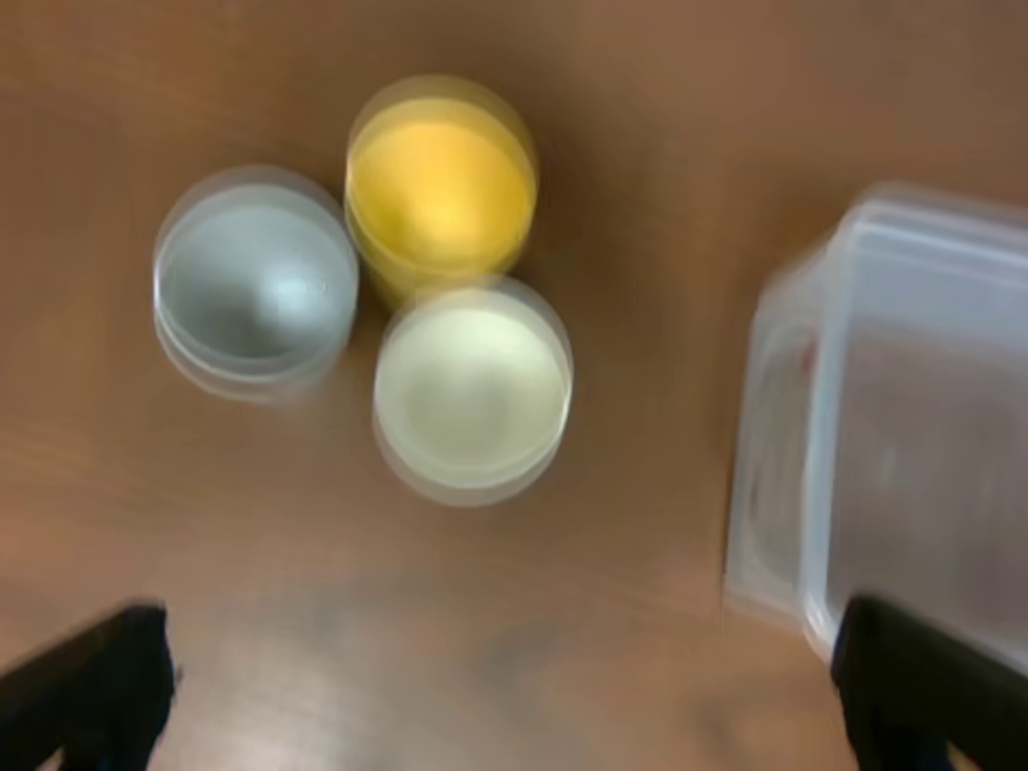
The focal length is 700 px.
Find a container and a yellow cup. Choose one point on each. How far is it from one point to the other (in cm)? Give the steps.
Container: pixel (258, 270), depth ≈ 31.0 cm
Yellow cup: pixel (437, 159), depth ≈ 28.5 cm
Difference across the image ≈ 9.2 cm
Depth difference = 31.0 - 28.5 = 2.5 cm
Distance = √(difference across the image² + depth difference²) = √(9.2² + 2.5²) = 9.5 cm
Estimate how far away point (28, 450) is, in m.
0.322
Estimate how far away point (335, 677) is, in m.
0.323
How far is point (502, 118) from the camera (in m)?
0.379
